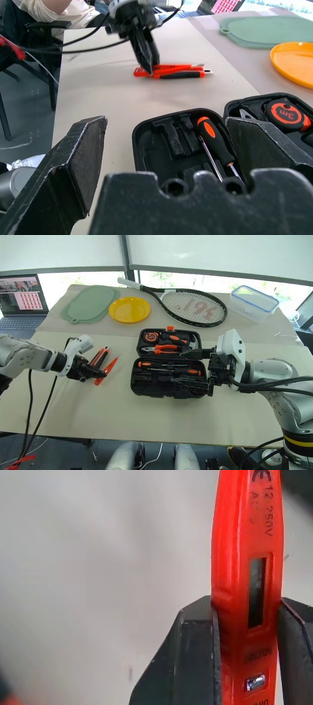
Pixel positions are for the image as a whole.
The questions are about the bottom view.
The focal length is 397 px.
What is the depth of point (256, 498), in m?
0.086
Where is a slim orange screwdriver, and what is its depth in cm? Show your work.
Pixel: (245, 548)
Endpoints: (211, 553), (283, 553)
Span in pixels = 283 - 211 = 72 px
True span ≈ 1.7 cm
Distance = focal length × true span / span in pixels = 397 × 1.7 / 72 = 9.4 cm
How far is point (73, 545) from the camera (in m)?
0.146
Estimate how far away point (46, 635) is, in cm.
14.1
